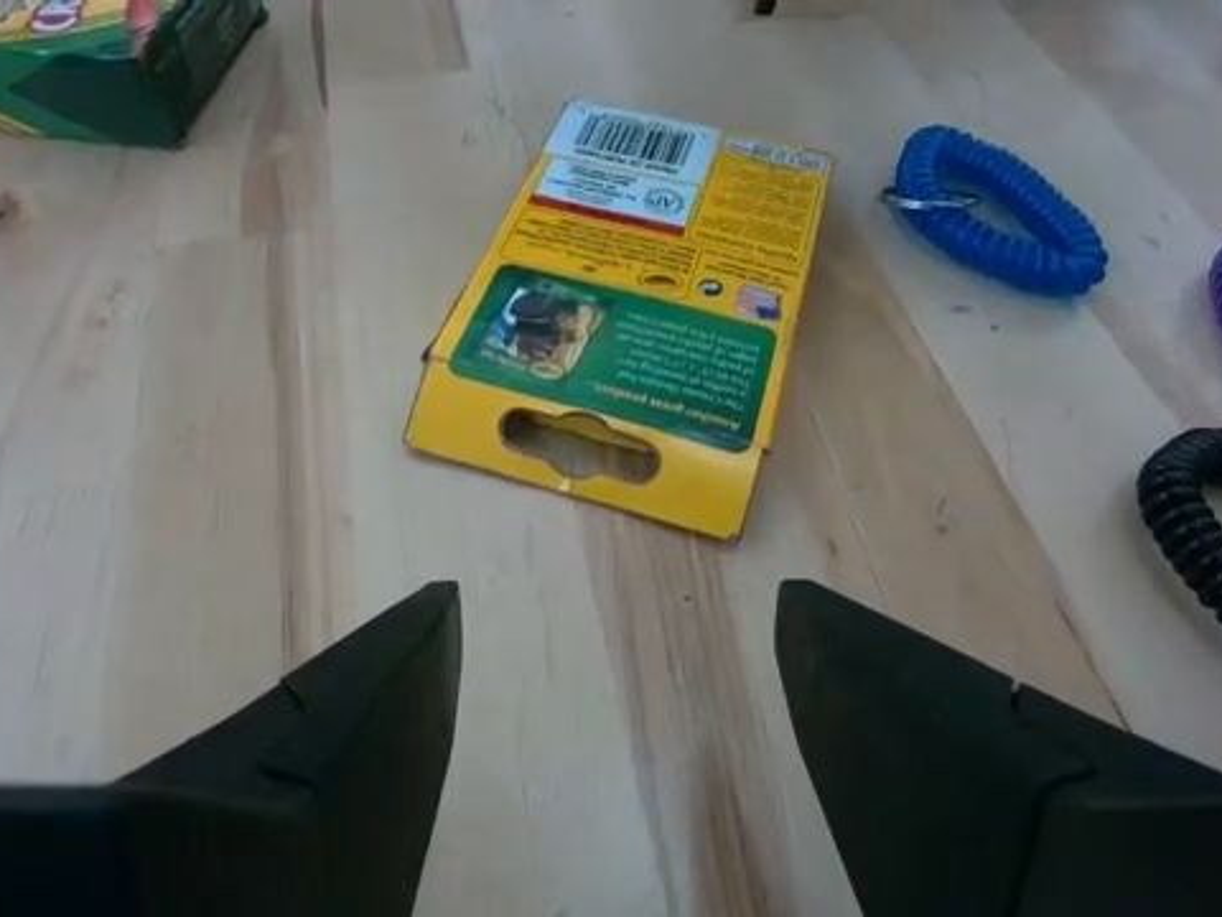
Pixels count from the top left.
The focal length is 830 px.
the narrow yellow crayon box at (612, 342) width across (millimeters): 69
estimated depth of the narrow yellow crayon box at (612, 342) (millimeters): 171
